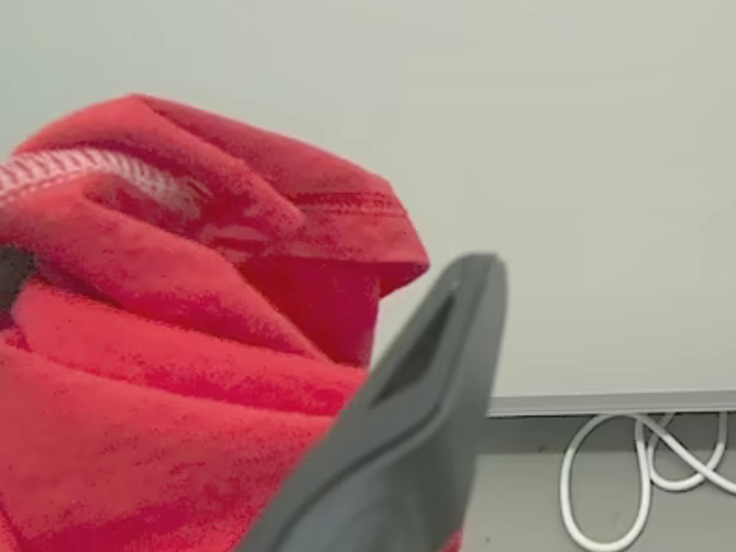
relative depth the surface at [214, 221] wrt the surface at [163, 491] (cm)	3
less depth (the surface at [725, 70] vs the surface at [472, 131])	surface at [725, 70]
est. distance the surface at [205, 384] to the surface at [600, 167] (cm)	48
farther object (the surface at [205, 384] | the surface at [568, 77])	surface at [568, 77]
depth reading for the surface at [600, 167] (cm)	61
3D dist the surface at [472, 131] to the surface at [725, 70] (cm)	18
